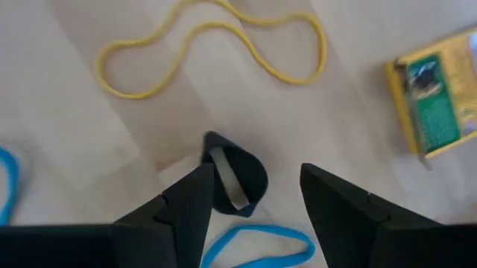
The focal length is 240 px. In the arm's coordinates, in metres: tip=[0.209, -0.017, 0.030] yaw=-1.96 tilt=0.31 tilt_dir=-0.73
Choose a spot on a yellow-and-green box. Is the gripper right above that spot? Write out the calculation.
Yellow-and-green box: pixel (436, 100)
Where the gripper would land: (246, 156)
Error right in the image ≈ 0.128 m
Error up in the image ≈ 0.036 m
Image right, in the arm's axes = (cos(yaw), sin(yaw)) = (cos(-1.96), sin(-1.96)) = (-0.379, -0.925)
Image up, in the arm's axes = (-sin(yaw), cos(yaw)) = (0.925, -0.379)
Move = error right × image right + error up × image up = 0.128 × (-0.379, -0.925) + 0.036 × (0.925, -0.379) = (-0.015, -0.132) m
Goal = tip + move = (0.209, -0.017) + (-0.015, -0.132) = (0.194, -0.149) m
Distance to move = √((-0.015)² + (-0.132)²) = 0.133 m
Lined up (within 0.02 m)? 0.133 ≥ 0.02, so no
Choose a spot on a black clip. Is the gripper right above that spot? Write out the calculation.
Black clip: pixel (232, 182)
Where the gripper would land: (246, 156)
Error right in the image ≈ -0.009 m
Error up in the image ≈ -0.017 m
Image right, in the arm's axes = (cos(yaw), sin(yaw)) = (cos(-1.96), sin(-1.96)) = (-0.379, -0.925)
Image up, in the arm's axes = (-sin(yaw), cos(yaw)) = (0.925, -0.379)
Move = error right × image right + error up × image up = -0.009 × (-0.379, -0.925) + (-0.017) × (0.925, -0.379) = (-0.012, 0.015) m
Goal = tip + move = (0.209, -0.017) + (-0.012, 0.015) = (0.197, -0.002) m
Distance to move = √((-0.012)² + 0.015²) = 0.019 m
Lined up (within 0.02 m)? 0.019 < 0.02, so yes
